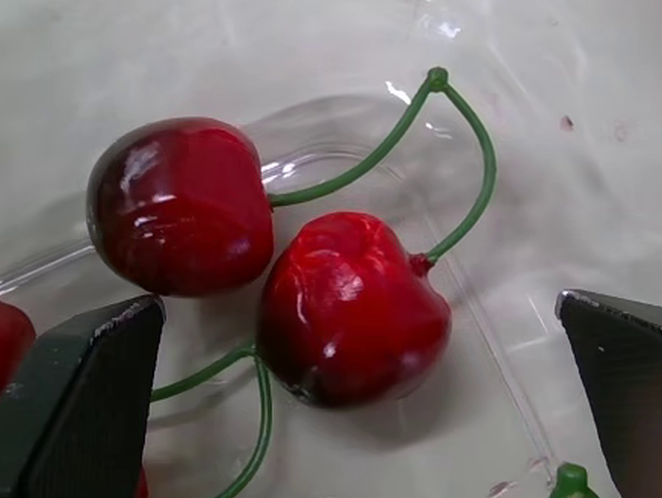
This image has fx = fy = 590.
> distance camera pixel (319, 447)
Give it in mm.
107 mm
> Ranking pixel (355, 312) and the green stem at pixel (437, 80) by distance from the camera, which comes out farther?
the green stem at pixel (437, 80)
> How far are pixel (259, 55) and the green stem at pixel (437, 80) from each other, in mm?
39 mm
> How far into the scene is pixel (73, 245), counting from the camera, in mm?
120 mm
